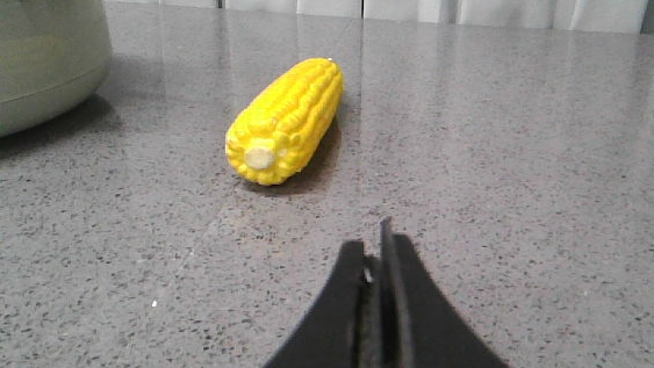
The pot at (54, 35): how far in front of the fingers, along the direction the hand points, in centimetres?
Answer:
Approximately 27.0cm
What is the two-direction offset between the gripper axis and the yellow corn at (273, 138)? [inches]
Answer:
2.2in to the left; 1.9in down
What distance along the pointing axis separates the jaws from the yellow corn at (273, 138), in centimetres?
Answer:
Approximately 20.0cm
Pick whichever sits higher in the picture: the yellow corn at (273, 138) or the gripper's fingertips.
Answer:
The yellow corn at (273, 138)
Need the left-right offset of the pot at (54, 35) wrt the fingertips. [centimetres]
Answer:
20.7cm to the left
